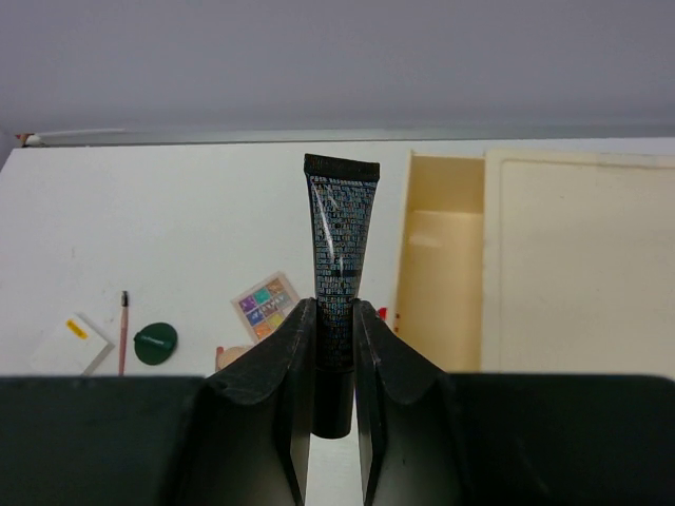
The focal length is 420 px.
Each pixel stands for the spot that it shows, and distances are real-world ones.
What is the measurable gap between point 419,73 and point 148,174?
416 millimetres

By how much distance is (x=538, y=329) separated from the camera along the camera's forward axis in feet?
0.723

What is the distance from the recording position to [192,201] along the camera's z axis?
59.0 centimetres

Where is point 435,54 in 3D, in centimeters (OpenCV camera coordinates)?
(12.0, -23.4, 48.9)

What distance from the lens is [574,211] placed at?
0.817 ft

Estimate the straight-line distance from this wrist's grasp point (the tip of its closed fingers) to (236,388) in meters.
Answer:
0.078

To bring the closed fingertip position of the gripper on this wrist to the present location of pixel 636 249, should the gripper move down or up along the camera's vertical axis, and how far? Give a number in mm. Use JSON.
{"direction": "up", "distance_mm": 22}

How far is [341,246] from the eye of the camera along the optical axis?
140 mm

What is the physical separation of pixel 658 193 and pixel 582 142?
1.142 feet

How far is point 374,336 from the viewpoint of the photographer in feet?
0.342

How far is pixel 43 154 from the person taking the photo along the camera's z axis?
0.679 metres

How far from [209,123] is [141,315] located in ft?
1.027

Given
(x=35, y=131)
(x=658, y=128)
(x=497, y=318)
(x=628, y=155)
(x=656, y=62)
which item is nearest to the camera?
(x=497, y=318)

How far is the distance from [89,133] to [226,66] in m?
0.305

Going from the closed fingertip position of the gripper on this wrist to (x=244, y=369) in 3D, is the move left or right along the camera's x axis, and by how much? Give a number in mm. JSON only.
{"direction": "left", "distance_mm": 18}

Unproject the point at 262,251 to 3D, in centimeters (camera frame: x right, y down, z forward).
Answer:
(-9.2, 0.0, 53.7)

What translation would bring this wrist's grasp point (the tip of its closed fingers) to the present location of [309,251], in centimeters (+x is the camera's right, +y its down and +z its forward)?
(-3.1, -2.1, 37.8)

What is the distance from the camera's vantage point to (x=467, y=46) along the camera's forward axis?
47.6 cm

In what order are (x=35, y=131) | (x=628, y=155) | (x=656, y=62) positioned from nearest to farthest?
1. (x=628, y=155)
2. (x=656, y=62)
3. (x=35, y=131)

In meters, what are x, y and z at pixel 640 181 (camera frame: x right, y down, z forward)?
(0.188, -0.043, 0.252)

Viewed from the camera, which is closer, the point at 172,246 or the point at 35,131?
the point at 172,246

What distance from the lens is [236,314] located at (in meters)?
0.502

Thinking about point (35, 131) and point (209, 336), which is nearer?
point (209, 336)

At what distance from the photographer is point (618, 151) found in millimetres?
533

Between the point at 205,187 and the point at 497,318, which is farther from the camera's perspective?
the point at 205,187

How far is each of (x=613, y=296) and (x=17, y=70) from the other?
0.751 metres

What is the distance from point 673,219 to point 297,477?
0.264 metres
